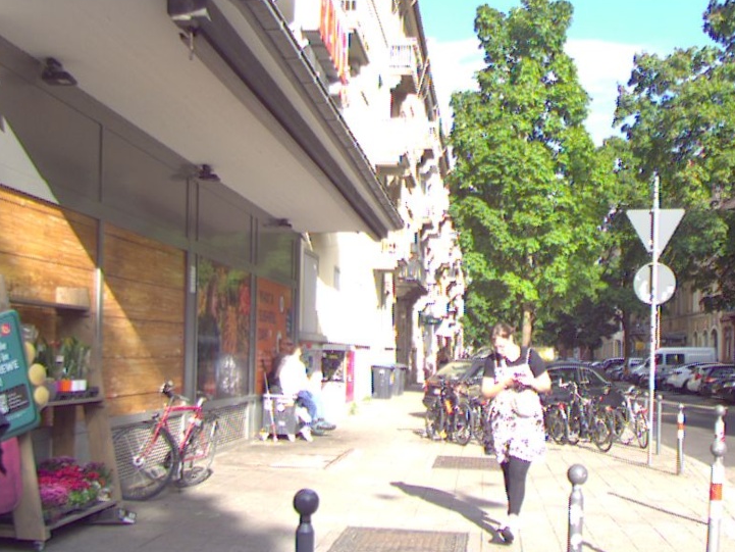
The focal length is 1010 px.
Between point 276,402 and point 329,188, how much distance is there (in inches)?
170

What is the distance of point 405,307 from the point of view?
41.5 meters

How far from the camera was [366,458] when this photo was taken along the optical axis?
13200 mm

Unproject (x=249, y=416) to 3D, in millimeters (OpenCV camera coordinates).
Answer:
(-1743, 2005, 14880)

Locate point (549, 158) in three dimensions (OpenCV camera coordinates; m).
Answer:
(5.16, -3.15, 28.74)

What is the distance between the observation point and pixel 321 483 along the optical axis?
10.5 m

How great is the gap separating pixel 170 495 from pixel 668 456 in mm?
8907

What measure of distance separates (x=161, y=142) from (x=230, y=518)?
4.47m

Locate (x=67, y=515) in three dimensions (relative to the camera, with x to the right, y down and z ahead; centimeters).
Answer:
(-211, 163, 708)

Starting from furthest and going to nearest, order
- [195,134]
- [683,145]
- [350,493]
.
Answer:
[683,145] > [195,134] > [350,493]

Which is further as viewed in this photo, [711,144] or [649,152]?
[649,152]

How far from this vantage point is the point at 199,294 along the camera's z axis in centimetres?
1235

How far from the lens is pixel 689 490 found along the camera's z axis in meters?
11.2

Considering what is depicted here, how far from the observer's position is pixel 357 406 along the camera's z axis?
24120mm

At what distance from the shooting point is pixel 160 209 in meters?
10.9

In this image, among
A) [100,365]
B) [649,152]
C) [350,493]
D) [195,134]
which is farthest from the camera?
[649,152]

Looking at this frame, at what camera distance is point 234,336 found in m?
14.0

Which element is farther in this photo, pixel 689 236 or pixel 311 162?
pixel 689 236

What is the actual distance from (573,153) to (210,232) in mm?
19430

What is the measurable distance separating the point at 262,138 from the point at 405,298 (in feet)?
101

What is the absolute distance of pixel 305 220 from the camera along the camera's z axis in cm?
1750

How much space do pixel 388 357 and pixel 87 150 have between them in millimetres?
27591

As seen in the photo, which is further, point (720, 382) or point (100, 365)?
point (720, 382)
